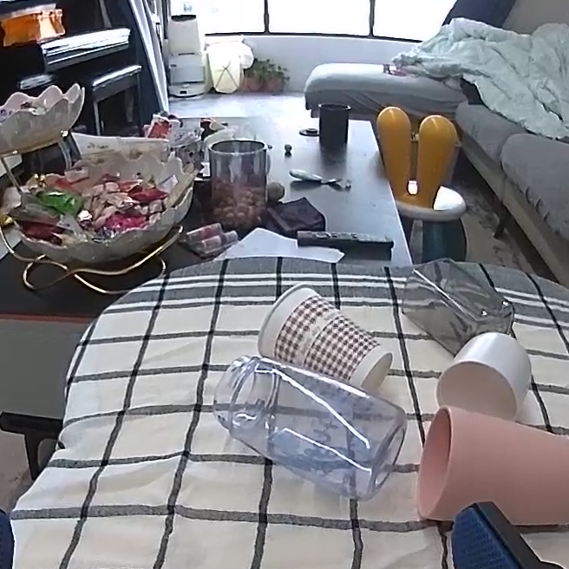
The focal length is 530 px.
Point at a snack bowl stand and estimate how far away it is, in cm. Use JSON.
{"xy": [101, 201], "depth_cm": 77.8}
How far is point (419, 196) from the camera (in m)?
1.384
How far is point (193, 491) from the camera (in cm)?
35.9
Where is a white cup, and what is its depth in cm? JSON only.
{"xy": [487, 376], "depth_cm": 35.6}
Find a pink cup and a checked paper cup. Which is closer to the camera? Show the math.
Pink cup: pixel (504, 467), depth ≈ 28.5 cm
Checked paper cup: pixel (323, 336), depth ≈ 40.6 cm
Compare the depths: 28.5 < 40.6
Closer: pink cup
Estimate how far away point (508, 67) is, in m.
1.963
